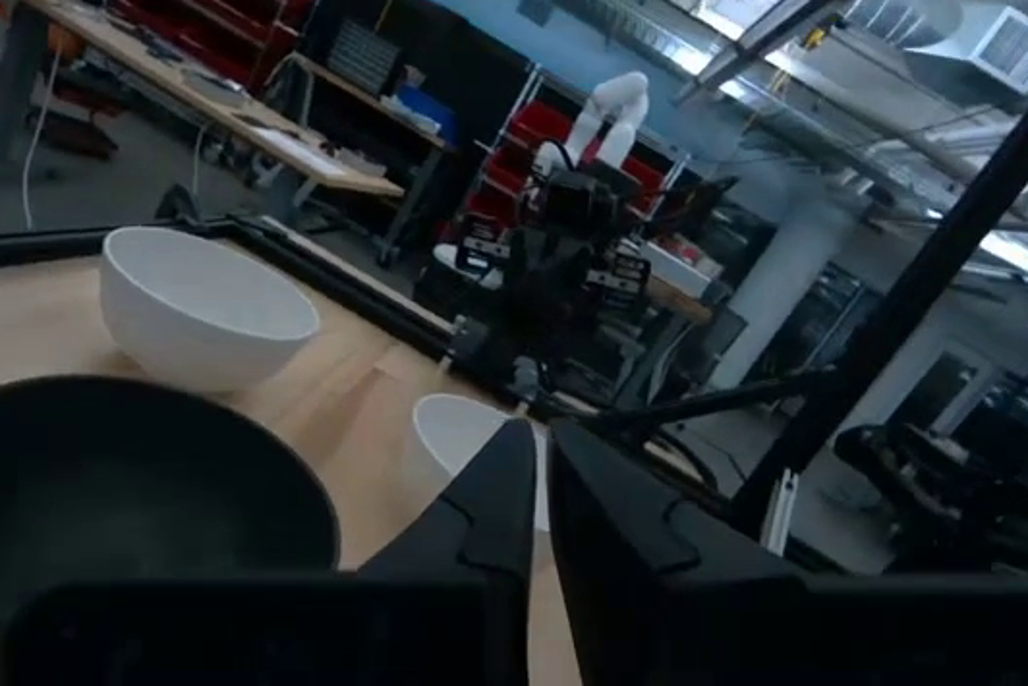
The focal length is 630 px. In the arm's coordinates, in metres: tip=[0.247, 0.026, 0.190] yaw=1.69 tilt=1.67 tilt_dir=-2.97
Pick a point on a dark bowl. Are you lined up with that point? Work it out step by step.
Dark bowl: pixel (80, 480)
Where the gripper would land if it went straight down: below the image
Gap right in the image: about -0.120 m
Gap up in the image: about 0.143 m
Image right, in the arm's axes = (cos(yaw), sin(yaw)) = (cos(1.69), sin(1.69)) = (-0.119, 0.993)
Image up, in the arm's axes = (-sin(yaw), cos(yaw)) = (-0.993, -0.119)
Move = gap right * image right + gap up * image up = -0.120 * (-0.119, 0.993) + 0.143 * (-0.993, -0.119) = (-0.128, -0.136) m
New position = tip + move = (0.247, 0.026) + (-0.128, -0.136) = (0.119, -0.110) m
Length of the move = sqrt((-0.128)^2 + (-0.136)^2) = 0.187 m
Lined up (within 0.02 m)? 0.187 >= 0.02, so no
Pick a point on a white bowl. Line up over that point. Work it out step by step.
White bowl: pixel (203, 335)
Where the gripper would land if it went straight down: below the image
Gap right in the image: about -0.135 m
Gap up in the image: about 0.265 m
Image right, in the arm's axes = (cos(yaw), sin(yaw)) = (cos(1.69), sin(1.69)) = (-0.119, 0.993)
Image up, in the arm's axes = (-sin(yaw), cos(yaw)) = (-0.993, -0.119)
Move = gap right * image right + gap up * image up = -0.135 * (-0.119, 0.993) + 0.265 * (-0.993, -0.119) = (-0.247, -0.166) m
New position = tip + move = (0.247, 0.026) + (-0.247, -0.166) = (0.000, -0.140) m
Length of the move = sqrt((-0.247)^2 + (-0.166)^2) = 0.298 m
Lined up before moving (within 0.02 m)? 0.298 >= 0.02, so no
